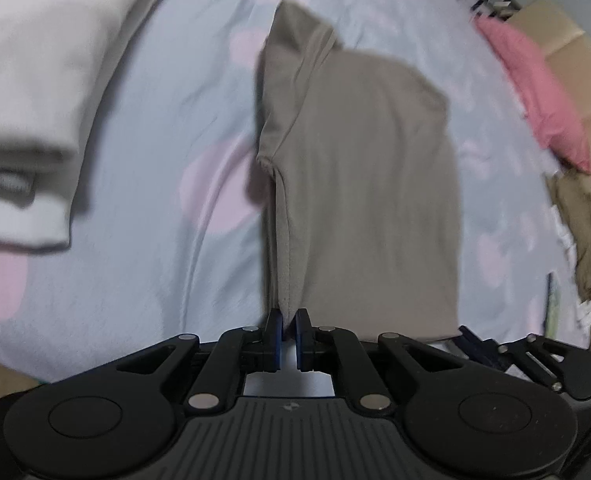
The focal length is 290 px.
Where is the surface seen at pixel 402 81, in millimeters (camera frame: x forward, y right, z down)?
(272, 118, -175)

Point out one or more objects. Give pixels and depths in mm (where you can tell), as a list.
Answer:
- bed (164,204): 164 mm
- pink cloth (538,92)
- shirt (367,188): 209 mm

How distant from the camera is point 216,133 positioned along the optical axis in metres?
0.19

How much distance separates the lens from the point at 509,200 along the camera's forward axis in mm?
373

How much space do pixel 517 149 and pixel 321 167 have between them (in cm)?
58.1

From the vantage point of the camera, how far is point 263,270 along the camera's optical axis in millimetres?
182

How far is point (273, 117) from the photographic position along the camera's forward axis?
180mm

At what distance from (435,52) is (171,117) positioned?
510mm

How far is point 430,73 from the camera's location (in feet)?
1.23

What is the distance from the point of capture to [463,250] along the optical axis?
0.28 meters

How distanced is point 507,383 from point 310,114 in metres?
0.20

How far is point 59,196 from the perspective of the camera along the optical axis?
12.4cm

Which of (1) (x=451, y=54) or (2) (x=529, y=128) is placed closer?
(1) (x=451, y=54)

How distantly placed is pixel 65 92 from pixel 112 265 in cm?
9.9

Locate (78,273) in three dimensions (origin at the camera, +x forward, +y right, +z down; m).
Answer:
(0.134, -0.125, 0.019)

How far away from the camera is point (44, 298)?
122 millimetres

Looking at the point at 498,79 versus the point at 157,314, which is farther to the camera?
the point at 498,79

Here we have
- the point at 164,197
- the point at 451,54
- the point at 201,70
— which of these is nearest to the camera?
the point at 164,197
